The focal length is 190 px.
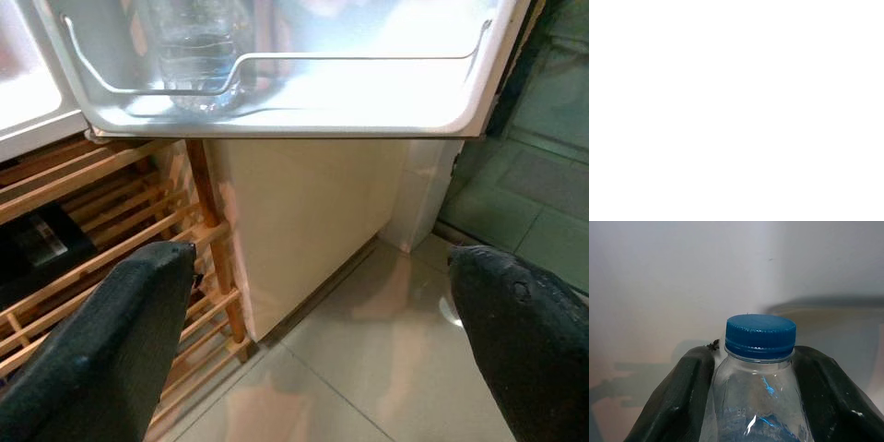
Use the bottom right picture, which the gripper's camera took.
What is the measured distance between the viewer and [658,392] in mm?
63

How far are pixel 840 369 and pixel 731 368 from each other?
0.04 meters

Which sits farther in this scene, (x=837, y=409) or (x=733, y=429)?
(x=733, y=429)

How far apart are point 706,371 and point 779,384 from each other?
1.26 inches

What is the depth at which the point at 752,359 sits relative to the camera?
75 mm

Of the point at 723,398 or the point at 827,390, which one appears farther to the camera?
the point at 723,398

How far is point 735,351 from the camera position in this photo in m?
0.07

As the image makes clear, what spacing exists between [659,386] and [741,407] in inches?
1.45

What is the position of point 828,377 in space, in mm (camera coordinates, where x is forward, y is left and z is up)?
(65, -31, -16)

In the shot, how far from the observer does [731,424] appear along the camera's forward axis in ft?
0.28

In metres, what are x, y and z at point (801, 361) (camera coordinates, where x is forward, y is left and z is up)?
(0.083, -0.028, -0.013)

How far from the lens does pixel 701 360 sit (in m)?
0.07

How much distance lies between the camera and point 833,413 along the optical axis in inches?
2.39

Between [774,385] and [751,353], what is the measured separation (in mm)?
20

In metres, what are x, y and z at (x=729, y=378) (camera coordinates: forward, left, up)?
(0.083, 0.004, -0.021)

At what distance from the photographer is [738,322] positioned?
2.99 inches

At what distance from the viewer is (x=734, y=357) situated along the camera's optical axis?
7.7cm

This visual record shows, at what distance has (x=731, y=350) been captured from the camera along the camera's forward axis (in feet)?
0.25

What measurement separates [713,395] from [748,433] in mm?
23

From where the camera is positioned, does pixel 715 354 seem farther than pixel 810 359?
Yes

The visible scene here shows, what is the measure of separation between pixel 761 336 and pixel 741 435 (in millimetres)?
49
